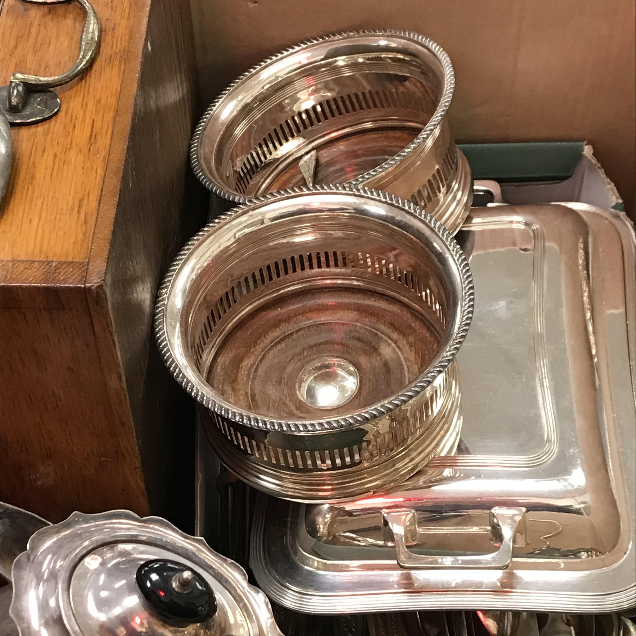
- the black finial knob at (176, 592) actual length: 3.7 centimetres
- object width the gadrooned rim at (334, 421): 15.9 centimetres
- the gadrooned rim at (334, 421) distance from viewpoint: 56.2 centimetres
